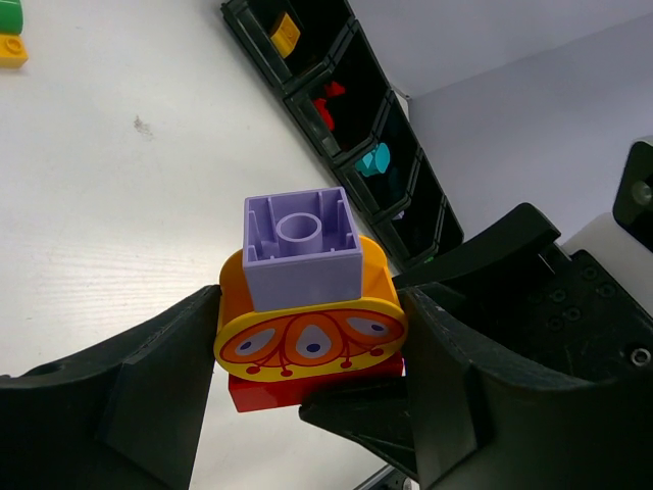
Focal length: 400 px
Query: From the camera's view, which side of the purple brick at (302, 252) should you push, right or left, to slide it toward the lego at (18, 56)?
Result: right
Query: Which way does the purple brick at (302, 252) slide in the picture if it's pulled away from the lego at (18, 56), left or right?
Result: right
Query: If the lego at (18, 56) is ranked as less distant from the camera than the purple brick at (302, 252), is that ranking correct or wrong?
Result: wrong
Query: If this photo were flipped upside down, would the purple brick at (302, 252) appear above the lego at (18, 56)?
Result: yes
